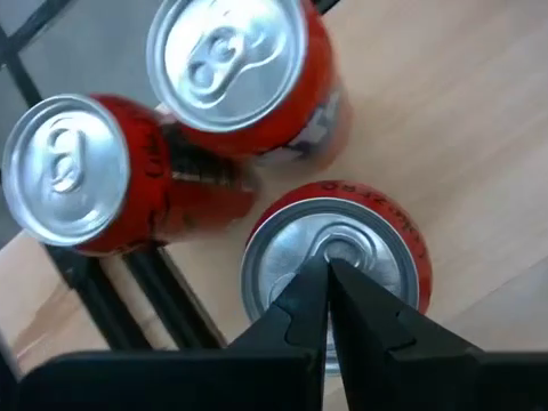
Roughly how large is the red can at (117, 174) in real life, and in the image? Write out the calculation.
Actual size: about 11.4 cm
Opposite edges: (2, 174), (249, 174)
Size in the image = 249 - 2 = 247 px
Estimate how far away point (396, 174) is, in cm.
22.1
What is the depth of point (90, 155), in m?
0.127
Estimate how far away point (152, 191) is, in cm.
13.2
